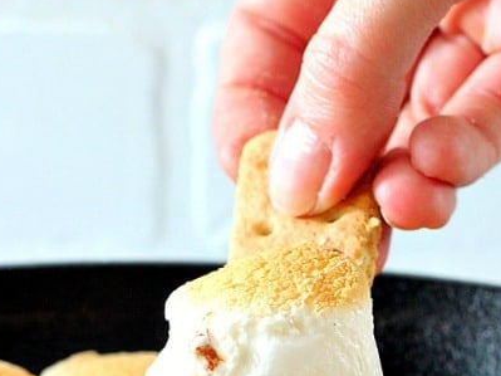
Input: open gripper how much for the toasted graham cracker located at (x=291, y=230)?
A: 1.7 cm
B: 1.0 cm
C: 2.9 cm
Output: C
